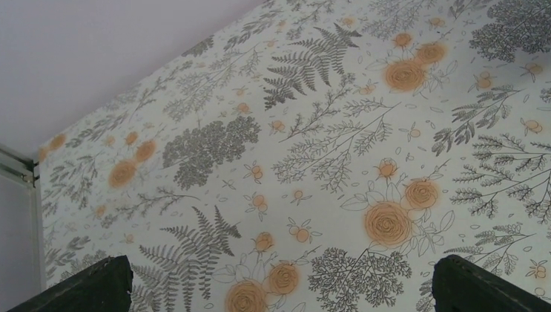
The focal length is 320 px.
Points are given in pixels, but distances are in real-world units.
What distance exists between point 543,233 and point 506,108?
0.398 feet

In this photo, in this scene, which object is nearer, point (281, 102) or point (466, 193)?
point (466, 193)

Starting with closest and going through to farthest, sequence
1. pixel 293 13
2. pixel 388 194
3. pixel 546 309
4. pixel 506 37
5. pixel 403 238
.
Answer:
pixel 546 309
pixel 403 238
pixel 388 194
pixel 506 37
pixel 293 13

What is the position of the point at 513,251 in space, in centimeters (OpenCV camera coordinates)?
(18.5, 7.4, 24.7)

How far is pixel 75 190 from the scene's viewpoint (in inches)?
16.66

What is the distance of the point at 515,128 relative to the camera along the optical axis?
292mm

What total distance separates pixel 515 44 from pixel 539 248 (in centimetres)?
21.6

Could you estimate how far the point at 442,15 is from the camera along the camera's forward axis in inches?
15.12

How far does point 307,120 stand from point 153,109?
22.9 centimetres

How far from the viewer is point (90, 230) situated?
381mm

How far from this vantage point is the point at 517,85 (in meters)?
0.313

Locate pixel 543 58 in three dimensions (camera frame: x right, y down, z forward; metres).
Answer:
(0.268, -0.098, 0.319)

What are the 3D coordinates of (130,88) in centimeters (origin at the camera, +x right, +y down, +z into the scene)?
(-22.5, -10.6, 49.8)

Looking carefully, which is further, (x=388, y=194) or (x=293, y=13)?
(x=293, y=13)

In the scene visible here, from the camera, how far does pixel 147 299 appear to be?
0.317 m

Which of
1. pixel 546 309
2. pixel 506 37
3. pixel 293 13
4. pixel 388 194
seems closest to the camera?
pixel 546 309

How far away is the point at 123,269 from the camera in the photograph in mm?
91

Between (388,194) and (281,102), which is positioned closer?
(388,194)

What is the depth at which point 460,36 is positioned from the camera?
0.362m

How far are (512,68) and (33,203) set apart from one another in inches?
25.01

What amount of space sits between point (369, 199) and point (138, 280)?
0.817 ft

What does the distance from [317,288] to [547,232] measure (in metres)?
0.186

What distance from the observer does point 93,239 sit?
0.374 metres
